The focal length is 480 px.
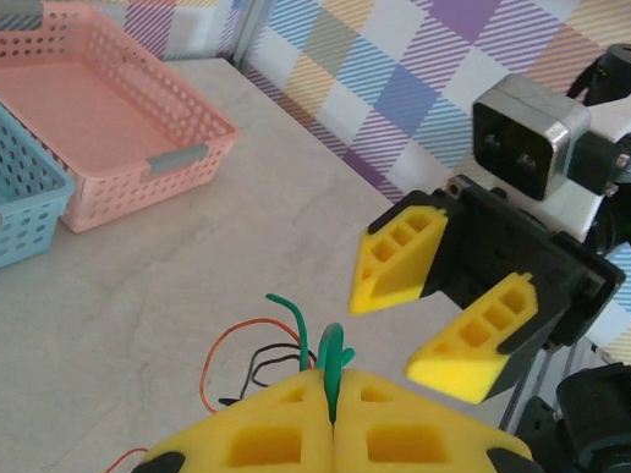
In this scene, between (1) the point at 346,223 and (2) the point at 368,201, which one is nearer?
(1) the point at 346,223

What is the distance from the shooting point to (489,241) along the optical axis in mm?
238

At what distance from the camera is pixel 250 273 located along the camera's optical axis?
52.8 centimetres

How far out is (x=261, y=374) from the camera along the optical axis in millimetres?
447

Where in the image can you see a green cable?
(335, 352)

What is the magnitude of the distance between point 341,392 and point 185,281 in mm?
424

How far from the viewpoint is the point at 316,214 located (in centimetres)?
65.8

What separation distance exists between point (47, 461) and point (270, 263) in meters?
0.285

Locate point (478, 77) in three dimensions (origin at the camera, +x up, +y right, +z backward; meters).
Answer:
(0.239, 0.246, -0.704)

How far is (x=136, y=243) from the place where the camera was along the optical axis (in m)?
0.490

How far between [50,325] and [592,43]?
27.53 inches

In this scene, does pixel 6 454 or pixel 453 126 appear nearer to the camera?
pixel 6 454

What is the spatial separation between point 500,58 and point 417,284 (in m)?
0.557

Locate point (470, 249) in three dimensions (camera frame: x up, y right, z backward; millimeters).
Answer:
(-7, 81, -250)

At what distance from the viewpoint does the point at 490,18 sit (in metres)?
0.668

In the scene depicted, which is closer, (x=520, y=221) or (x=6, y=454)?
(x=520, y=221)

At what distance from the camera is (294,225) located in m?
0.620

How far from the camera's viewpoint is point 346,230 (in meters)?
0.664
